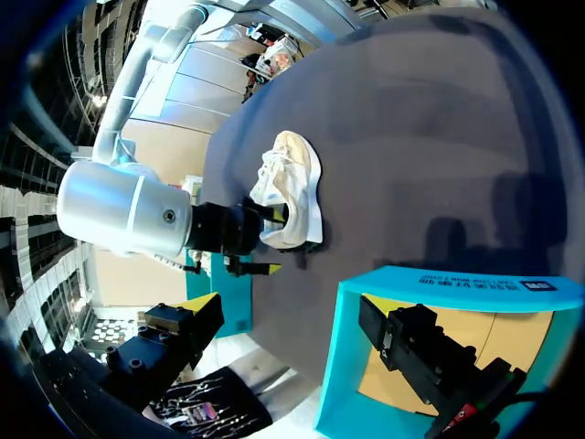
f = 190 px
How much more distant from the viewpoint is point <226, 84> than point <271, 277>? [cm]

160.3

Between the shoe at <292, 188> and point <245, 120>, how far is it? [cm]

55.3

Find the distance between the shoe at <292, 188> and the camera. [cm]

36.3

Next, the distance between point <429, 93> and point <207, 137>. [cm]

243.1

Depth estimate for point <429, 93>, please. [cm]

22.3

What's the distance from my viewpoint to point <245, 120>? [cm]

72.0

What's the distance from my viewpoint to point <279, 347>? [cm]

47.7

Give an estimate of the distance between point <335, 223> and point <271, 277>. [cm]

25.1

